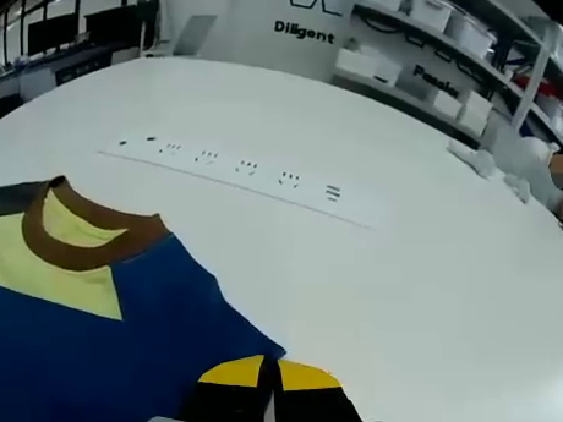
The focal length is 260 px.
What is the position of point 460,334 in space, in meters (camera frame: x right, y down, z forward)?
(0.146, 0.092, 0.152)

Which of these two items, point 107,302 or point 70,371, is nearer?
point 70,371

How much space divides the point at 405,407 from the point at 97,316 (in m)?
0.184

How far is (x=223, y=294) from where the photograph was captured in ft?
0.469

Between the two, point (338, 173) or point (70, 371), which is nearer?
point (70, 371)

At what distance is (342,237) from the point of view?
0.664 feet

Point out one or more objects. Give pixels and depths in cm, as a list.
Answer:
- blue sleeve [66,362]: 7.6 cm
- brown collar [91,240]: 13.8 cm

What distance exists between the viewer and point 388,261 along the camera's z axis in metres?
0.195

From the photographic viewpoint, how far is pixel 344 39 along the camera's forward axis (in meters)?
1.856

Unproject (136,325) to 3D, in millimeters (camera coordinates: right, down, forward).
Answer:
(-73, 56, 105)

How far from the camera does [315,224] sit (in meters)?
0.207

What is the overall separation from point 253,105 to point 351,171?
0.208 metres

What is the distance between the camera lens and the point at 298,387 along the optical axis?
76 millimetres

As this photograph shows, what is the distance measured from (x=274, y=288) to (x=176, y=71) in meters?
0.621

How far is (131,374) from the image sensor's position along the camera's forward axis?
8.6cm

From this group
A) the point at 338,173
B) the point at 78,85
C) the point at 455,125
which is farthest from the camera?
the point at 455,125

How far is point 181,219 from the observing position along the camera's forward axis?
0.180 meters

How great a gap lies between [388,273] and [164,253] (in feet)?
0.530
